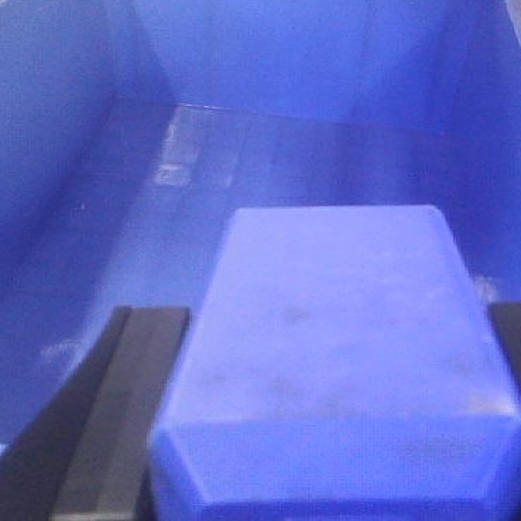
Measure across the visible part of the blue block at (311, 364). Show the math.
Actual size: about 3.8 cm
Endpoints: (177, 364), (504, 364)
Size in the image = 504 - 177 = 327 px
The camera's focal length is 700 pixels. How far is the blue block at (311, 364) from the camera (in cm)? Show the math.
Depth = focal length * actual size / size in the image = 700 * 3.8 / 327 = 8.1 cm
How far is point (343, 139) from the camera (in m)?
0.635
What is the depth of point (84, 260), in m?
0.487
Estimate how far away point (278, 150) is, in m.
0.612
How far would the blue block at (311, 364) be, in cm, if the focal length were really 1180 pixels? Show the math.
Depth = focal length * actual size / size in the image = 1180 * 3.8 / 327 = 13.7 cm
